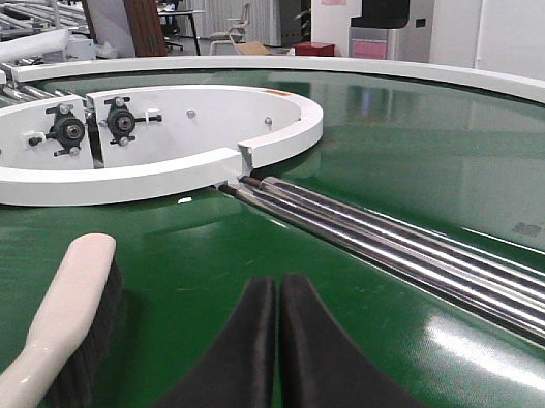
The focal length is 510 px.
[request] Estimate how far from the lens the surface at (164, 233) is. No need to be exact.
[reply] 0.56 metres from the camera.
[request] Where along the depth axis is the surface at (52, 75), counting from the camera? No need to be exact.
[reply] 1.52 metres or so.
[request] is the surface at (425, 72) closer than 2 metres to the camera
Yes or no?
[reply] Yes.
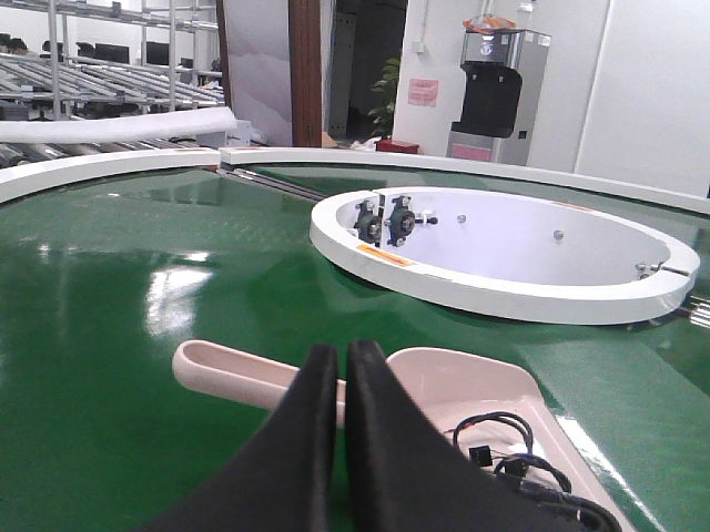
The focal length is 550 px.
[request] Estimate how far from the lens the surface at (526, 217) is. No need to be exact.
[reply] 1.14 metres from the camera.
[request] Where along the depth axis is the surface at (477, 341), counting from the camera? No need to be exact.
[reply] 0.57 metres or so.
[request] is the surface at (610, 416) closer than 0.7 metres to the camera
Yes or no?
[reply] Yes.
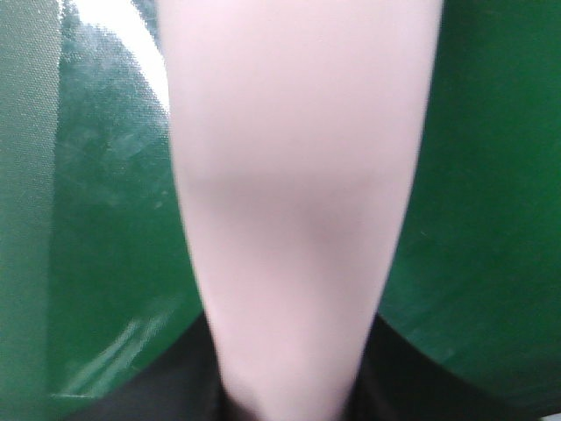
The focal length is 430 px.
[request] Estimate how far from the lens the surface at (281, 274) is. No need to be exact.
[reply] 0.07 metres from the camera.
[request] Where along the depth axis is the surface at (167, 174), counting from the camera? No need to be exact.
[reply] 0.22 metres or so.
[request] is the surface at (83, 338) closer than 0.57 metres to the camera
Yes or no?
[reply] Yes.
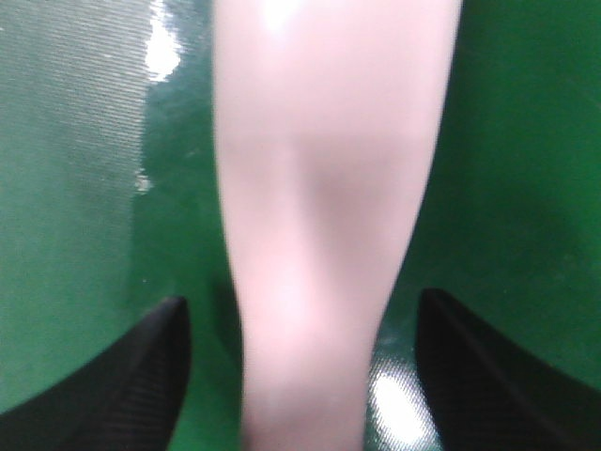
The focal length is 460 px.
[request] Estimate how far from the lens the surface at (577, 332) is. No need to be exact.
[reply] 0.16 metres from the camera.
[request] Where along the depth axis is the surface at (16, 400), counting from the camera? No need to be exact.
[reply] 0.16 metres or so.
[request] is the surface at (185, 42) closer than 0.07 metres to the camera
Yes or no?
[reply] No.
